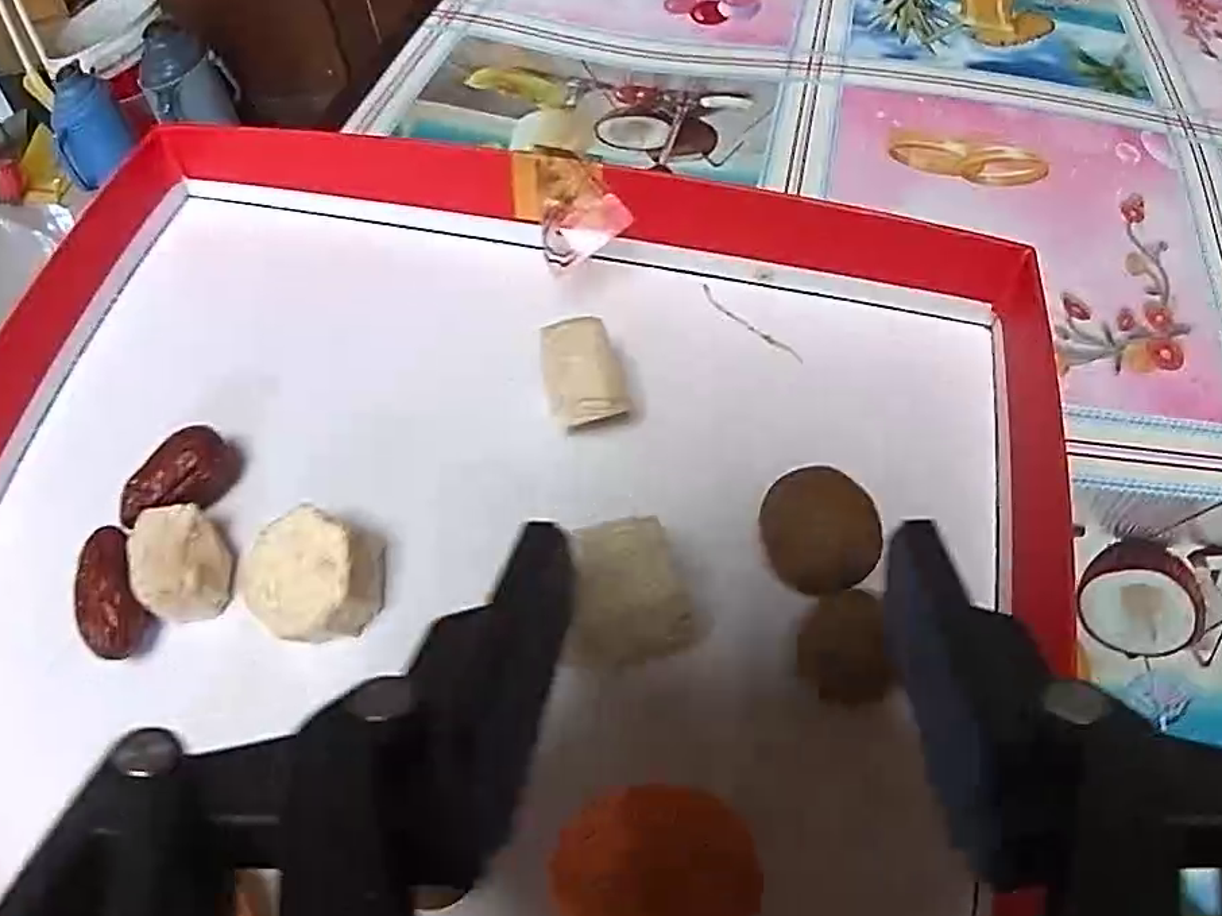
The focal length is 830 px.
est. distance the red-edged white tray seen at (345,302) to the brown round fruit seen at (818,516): 136 millimetres.
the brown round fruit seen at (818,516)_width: 23 millimetres.
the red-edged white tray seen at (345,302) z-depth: 205 millimetres.
